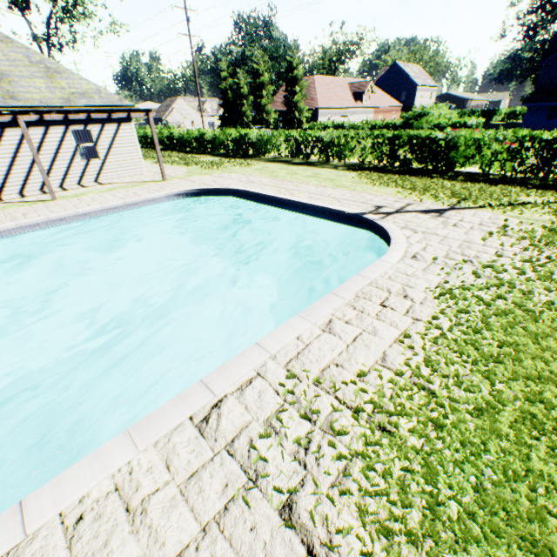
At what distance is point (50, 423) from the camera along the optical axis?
223 inches

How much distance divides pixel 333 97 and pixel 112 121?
3693 centimetres

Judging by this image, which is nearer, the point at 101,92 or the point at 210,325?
the point at 210,325

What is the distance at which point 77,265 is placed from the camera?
10.5 metres

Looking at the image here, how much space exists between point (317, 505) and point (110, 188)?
15.2 meters

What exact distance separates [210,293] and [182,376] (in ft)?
12.8

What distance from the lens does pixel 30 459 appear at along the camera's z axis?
5047mm

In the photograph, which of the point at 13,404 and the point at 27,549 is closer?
the point at 27,549

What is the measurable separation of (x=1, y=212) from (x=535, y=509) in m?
15.1

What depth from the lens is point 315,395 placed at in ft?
9.84

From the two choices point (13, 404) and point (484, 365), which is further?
point (13, 404)

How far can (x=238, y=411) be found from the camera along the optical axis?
9.56 feet

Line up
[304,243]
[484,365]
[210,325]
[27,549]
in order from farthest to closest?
1. [304,243]
2. [210,325]
3. [484,365]
4. [27,549]

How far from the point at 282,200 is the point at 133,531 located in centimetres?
973

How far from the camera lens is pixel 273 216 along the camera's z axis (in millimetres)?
11148

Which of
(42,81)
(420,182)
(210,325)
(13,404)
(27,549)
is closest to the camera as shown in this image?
(27,549)

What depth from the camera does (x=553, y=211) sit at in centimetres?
788

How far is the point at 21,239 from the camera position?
29.9ft

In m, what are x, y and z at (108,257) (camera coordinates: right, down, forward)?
(-6.79, -0.85, 11.12)

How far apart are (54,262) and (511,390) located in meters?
12.7

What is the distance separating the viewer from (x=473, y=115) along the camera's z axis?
141ft

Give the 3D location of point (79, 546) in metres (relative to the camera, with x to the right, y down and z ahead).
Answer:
(-1.45, 1.95, 2.03)

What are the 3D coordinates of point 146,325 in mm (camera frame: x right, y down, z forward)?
(-4039, 1426, 8531)
